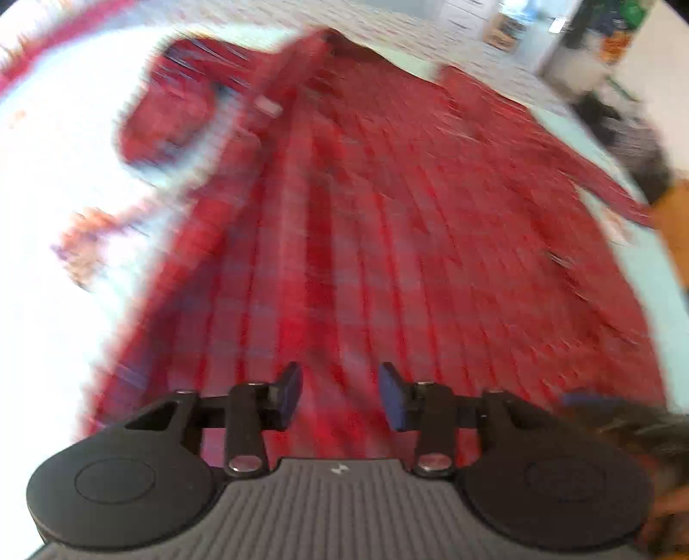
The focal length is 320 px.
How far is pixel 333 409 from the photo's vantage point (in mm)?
187

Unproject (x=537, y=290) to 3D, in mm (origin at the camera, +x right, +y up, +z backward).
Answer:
(200, 5, -279)

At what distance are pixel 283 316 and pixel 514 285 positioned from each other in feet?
0.70

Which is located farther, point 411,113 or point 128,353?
point 411,113

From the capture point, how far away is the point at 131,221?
0.22 metres

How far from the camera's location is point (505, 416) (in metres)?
0.07

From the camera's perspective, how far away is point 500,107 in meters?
0.50

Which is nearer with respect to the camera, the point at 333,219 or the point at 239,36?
the point at 333,219

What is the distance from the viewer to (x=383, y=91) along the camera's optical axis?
38.9 centimetres

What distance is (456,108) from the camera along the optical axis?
437 mm

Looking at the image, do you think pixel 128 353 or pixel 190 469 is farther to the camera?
pixel 128 353

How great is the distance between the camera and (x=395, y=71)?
437 mm

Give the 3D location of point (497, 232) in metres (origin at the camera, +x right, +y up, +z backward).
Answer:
(0.164, 0.065, -0.299)

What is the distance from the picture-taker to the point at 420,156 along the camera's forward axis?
32.7 centimetres

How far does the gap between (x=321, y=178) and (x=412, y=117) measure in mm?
201

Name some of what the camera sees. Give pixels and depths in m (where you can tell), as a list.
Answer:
- bed [56,142]
- red plaid shirt [378,224]: 0.265 m
- quilt [82,240]: 0.205 m

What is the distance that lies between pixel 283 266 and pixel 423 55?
705 millimetres
